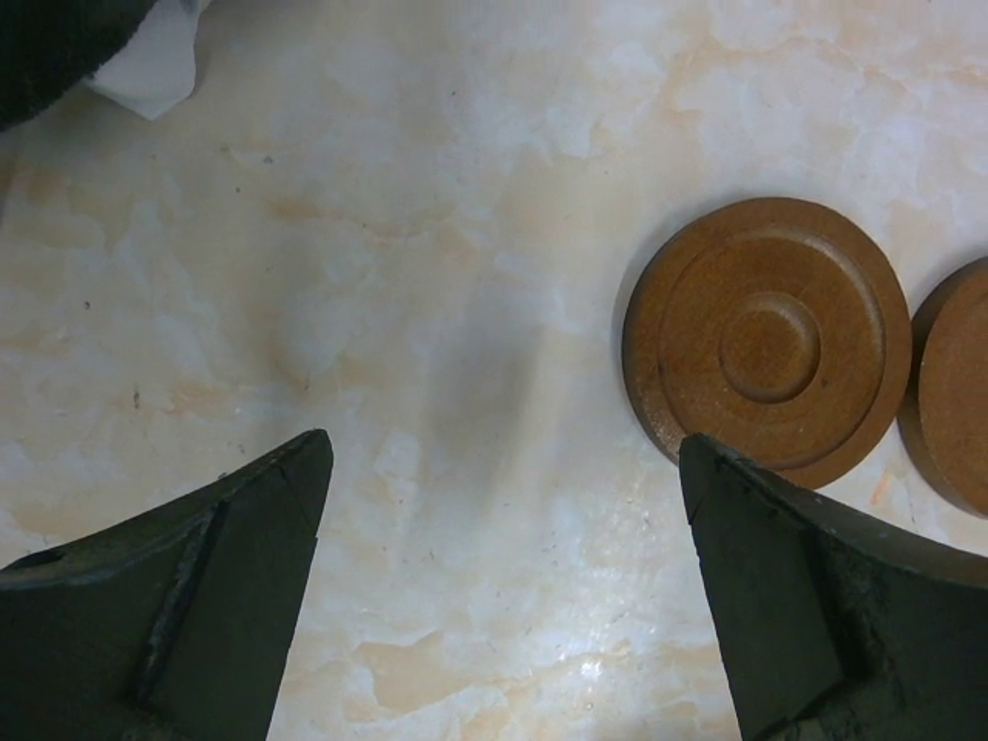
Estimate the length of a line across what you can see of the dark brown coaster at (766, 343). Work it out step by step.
True span ≈ 10.8 cm
Opposite edges: (629, 308), (908, 365)
Span in pixels = sqrt((908 - 629)^2 + (365 - 308)^2) = 285 px
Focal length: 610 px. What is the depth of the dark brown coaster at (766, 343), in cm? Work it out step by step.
Depth = focal length * true span / span in pixels = 610 * 10.8 / 285 = 23.1 cm
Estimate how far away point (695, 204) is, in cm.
22.2
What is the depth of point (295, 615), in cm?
12.7
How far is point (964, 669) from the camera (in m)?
0.059
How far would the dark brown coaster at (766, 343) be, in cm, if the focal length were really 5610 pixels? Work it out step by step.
Depth = focal length * true span / span in pixels = 5610 * 10.8 / 285 = 212.6 cm
